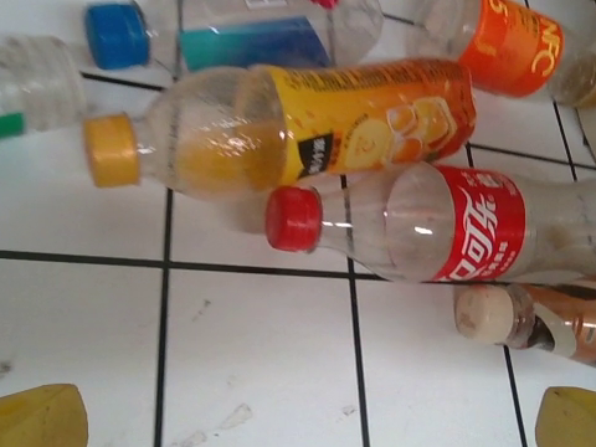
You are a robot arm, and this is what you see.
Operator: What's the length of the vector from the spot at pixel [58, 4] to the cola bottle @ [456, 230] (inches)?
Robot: Around 9.5 in.
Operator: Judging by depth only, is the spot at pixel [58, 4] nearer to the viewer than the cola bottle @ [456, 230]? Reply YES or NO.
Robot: NO.
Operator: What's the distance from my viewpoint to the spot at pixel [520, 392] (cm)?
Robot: Roughly 28.2 cm from the viewpoint.
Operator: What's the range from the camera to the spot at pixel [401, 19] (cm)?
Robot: Close to 36.5 cm.
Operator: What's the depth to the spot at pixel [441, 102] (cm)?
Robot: Approximately 26.2 cm.
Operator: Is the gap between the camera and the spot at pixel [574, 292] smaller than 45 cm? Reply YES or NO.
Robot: YES.
